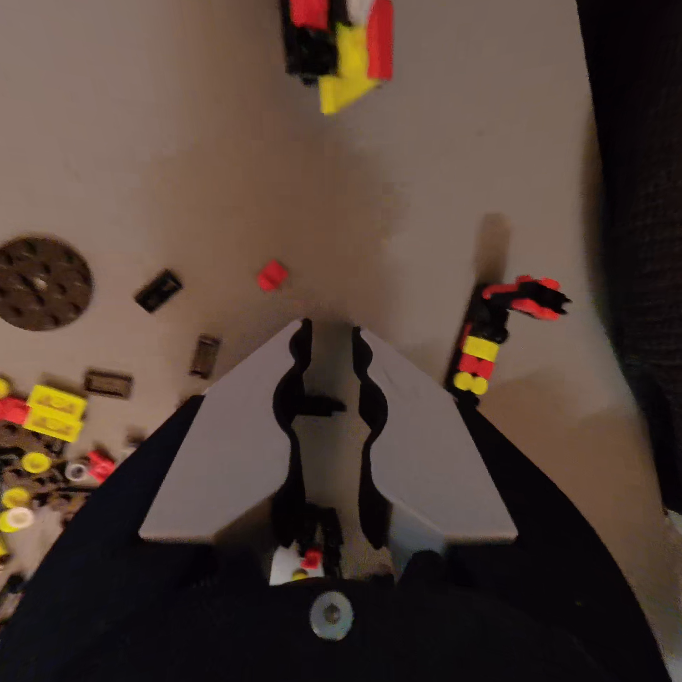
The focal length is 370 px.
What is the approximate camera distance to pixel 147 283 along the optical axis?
0.456 ft

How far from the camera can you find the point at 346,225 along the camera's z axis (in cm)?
15.7

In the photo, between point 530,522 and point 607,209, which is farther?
point 607,209

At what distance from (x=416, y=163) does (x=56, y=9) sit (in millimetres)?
136

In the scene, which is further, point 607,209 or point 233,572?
point 607,209

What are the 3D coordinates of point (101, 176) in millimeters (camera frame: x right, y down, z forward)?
(-86, -57, 135)

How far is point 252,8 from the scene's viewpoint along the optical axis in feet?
0.477

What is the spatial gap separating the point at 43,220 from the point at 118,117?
0.045 meters

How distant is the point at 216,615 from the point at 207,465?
32 mm

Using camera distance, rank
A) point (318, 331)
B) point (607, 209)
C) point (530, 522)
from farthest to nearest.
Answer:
point (607, 209) > point (318, 331) > point (530, 522)

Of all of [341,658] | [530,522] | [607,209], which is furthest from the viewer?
[607,209]

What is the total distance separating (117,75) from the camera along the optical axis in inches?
5.31

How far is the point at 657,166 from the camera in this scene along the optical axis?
16.6cm

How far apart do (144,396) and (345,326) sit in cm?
8.5

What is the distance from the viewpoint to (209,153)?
0.143 meters

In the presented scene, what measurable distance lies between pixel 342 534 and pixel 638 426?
17.4 cm

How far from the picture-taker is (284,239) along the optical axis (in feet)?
0.496

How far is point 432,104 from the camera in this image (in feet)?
0.539

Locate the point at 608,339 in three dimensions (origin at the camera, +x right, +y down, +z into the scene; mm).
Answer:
(140, 1, 193)

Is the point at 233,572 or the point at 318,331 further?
the point at 318,331

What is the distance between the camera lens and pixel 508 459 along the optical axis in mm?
78

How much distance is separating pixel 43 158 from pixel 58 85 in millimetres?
25

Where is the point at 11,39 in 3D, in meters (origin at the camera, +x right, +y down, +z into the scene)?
(-0.108, -0.098, 0.127)
